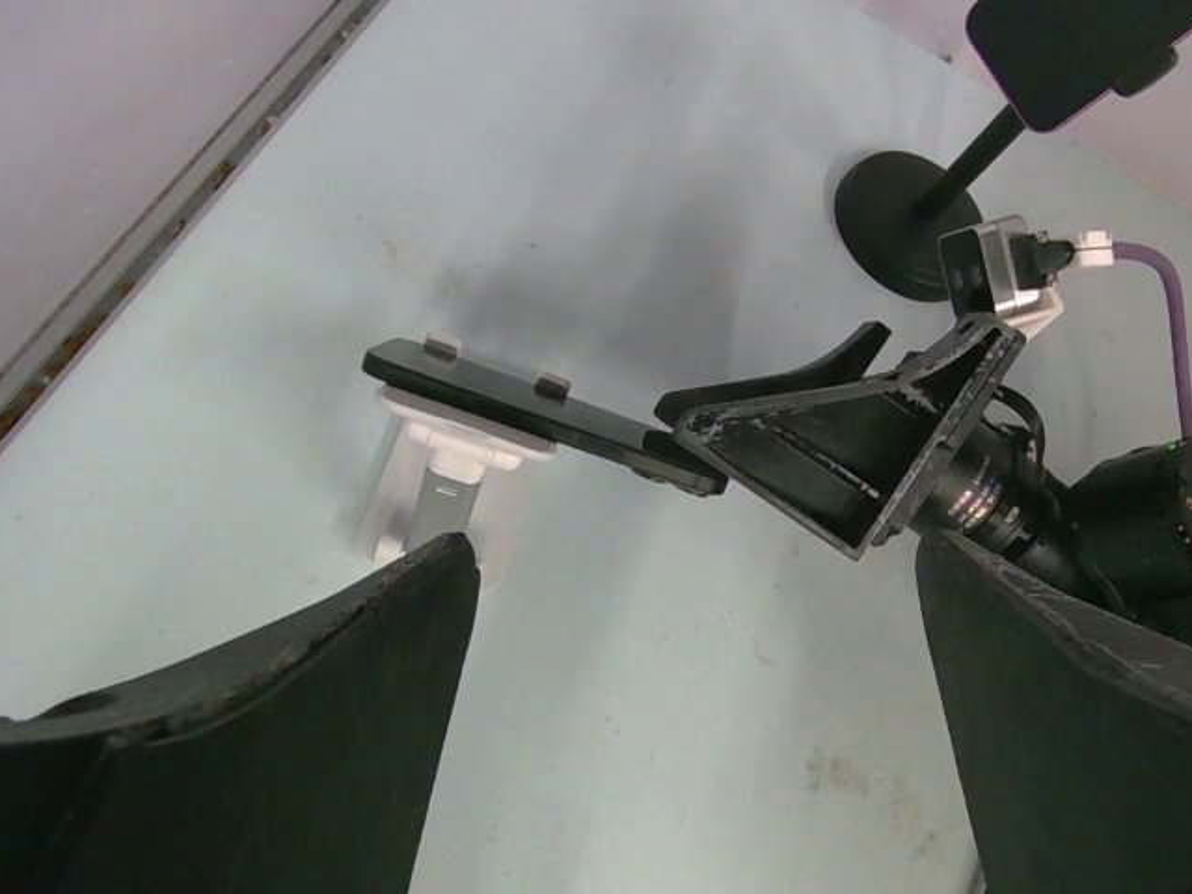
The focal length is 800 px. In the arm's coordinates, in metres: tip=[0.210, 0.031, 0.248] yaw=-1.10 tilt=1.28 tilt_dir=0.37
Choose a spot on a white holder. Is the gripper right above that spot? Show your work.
White holder: pixel (455, 446)
Going straight down, the gripper lands at: (523, 679)
Gap right in the picture ≈ -0.043 m
Gap up in the picture ≈ 0.072 m
Picture right, in the arm's axes = (cos(yaw), sin(yaw)) = (cos(-1.10), sin(-1.10)) = (0.454, -0.891)
Picture up, in the arm's axes = (-sin(yaw), cos(yaw)) = (0.891, 0.454)
Move = gap right × picture right + gap up × picture up = -0.043 × (0.454, -0.891) + 0.072 × (0.891, 0.454) = (0.045, 0.071) m
Target = tip + move = (0.210, 0.031) + (0.045, 0.071) = (0.255, 0.102) m
Length of the move = √(0.045² + 0.071²) = 0.084 m
Lined up (within 0.02 m)? 0.084 ≥ 0.02, so no
